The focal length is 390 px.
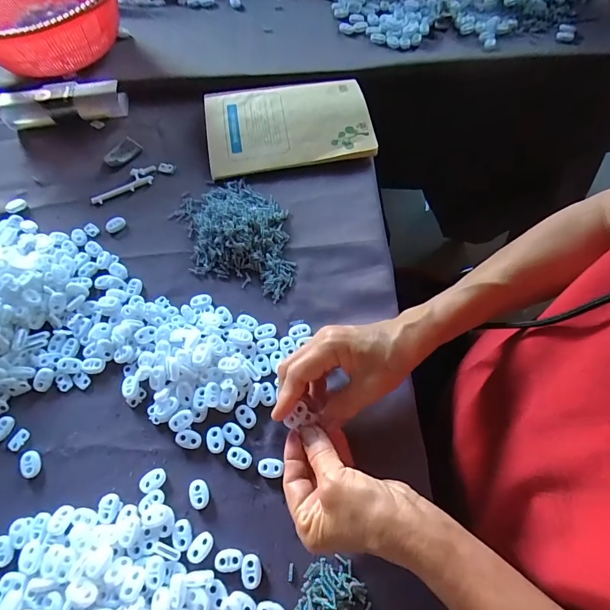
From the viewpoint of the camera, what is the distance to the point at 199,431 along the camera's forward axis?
1.184 ft

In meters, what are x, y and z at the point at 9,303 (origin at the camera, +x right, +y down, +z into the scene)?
(-0.297, -0.001, 0.400)

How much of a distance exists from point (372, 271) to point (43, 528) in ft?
1.240

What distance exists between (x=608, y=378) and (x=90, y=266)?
482mm

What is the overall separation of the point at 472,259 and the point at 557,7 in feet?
2.148

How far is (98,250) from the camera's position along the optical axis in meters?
0.450

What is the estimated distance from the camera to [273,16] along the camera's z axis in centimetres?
61.0

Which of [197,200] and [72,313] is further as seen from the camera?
[197,200]

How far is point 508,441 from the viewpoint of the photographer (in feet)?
0.987

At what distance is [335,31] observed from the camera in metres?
0.593

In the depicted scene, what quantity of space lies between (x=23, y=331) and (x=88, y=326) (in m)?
0.062

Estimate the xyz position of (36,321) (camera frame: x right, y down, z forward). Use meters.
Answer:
(-0.277, 0.017, 0.409)

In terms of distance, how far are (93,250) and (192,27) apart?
1.457ft

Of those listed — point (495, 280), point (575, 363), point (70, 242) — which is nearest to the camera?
point (575, 363)

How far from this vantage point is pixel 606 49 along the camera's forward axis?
1.711 ft

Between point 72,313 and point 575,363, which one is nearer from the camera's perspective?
point 575,363

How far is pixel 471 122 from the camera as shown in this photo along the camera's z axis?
536mm

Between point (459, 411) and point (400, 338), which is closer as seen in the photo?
point (400, 338)

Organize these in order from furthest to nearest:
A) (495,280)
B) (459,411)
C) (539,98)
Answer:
(539,98), (459,411), (495,280)

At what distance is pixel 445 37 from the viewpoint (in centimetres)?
56.5

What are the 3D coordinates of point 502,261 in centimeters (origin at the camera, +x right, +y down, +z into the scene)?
(17.5, -3.8, 34.0)

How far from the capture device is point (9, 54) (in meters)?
0.527

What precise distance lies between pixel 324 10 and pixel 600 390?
653 mm
